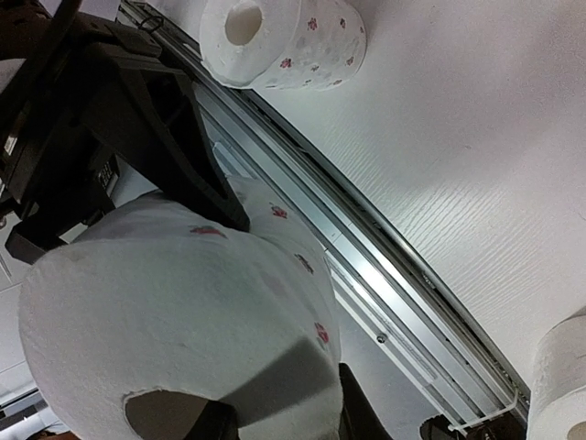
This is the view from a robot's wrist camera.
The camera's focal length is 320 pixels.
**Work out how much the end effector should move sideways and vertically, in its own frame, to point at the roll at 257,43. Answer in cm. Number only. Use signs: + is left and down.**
[+1.9, -11.3]

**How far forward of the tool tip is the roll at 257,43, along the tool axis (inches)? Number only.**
7.3

